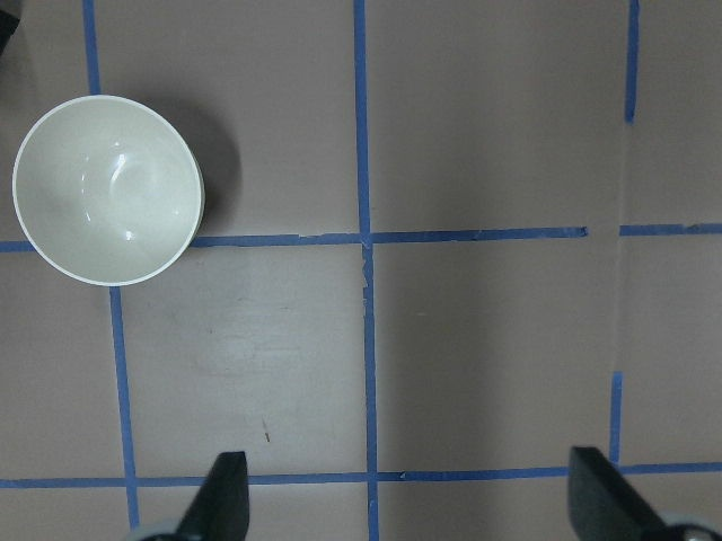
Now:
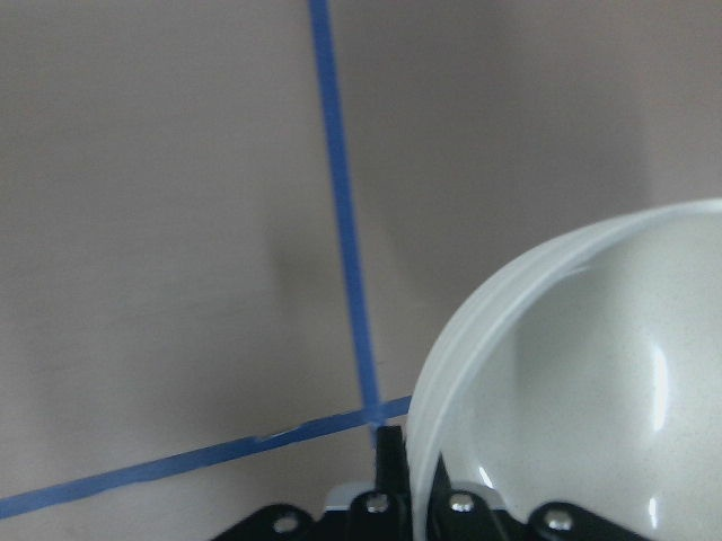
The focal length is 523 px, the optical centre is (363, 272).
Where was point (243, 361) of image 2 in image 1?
[297, 190]
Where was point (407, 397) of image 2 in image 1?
[388, 232]
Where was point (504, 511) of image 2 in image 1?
on the gripper
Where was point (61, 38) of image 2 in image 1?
out of view
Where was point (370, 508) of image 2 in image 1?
on the gripper
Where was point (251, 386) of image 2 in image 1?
[299, 205]
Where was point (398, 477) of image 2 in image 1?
on the gripper
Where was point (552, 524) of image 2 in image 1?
on the gripper
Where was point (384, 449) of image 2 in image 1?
on the gripper
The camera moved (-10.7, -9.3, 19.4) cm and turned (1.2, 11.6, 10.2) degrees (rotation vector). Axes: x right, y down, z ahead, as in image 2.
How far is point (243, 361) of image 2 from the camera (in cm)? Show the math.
Match in image 1: (297, 190)
Lens distortion: small
Without the rotation = (297, 190) rotated by (-1.2, -11.6, -10.2) degrees = (172, 221)
Disparity in y = 221 - 361 = -140 px
Pixels from centre = 221 - 272 = -51 px
Depth = (focal length * move down - pixels from centre * move ahead) / disparity = (523 * (-9.3) - (-51) * 19.4) / (-140) = (-4863.9 - (-989.4)) / (-140) = -3874.5 / (-140) = 27.7 cm
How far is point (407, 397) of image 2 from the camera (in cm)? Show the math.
Match in image 1: (388, 232)
Lens distortion: small
Without the rotation = (388, 232) rotated by (-1.2, -11.6, -10.2) degrees = (275, 248)
Disparity in y = 248 - 397 = -149 px
Pixels from centre = 248 - 272 = -24 px
Depth = (focal length * move down - pixels from centre * move ahead) / disparity = (523 * (-9.3) - (-24) * 19.4) / (-149) = (-4863.9 - (-465.6)) / (-149) = -4398.3 / (-149) = 29.5 cm
